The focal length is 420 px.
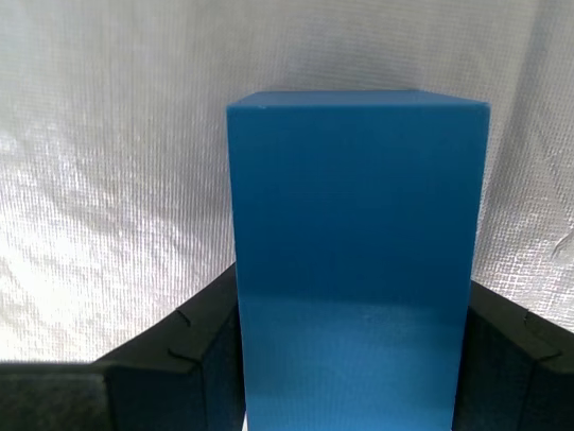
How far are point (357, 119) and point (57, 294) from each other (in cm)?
10.6

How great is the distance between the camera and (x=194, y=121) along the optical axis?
0.105 metres

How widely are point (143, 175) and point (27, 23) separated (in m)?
0.045

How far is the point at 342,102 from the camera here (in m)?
0.066

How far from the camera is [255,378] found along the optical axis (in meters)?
0.078

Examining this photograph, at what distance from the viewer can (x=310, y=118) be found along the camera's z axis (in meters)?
0.063

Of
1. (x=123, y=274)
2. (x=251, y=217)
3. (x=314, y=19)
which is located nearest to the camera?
(x=251, y=217)

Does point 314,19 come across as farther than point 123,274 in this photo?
No

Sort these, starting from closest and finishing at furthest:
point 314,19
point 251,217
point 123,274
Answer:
point 251,217 < point 314,19 < point 123,274

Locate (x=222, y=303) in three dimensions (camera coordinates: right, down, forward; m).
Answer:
(-0.012, 0.016, 0.078)

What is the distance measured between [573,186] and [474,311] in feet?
0.188

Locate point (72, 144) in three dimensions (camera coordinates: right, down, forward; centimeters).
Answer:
(-5.6, -1.9, 10.9)

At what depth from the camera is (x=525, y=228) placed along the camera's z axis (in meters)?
0.109

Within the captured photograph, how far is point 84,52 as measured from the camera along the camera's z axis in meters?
0.102

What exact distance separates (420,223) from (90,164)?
0.087 meters

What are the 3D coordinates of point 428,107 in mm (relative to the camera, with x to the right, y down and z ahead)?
(21, -16, 61)

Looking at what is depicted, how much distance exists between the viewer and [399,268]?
7.0 cm

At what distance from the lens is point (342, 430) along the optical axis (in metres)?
0.082

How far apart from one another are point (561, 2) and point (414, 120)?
6.3 centimetres

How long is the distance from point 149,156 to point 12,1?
0.047m

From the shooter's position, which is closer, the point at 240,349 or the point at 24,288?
the point at 240,349

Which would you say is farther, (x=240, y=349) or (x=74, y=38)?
(x=74, y=38)

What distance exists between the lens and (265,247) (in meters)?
0.070
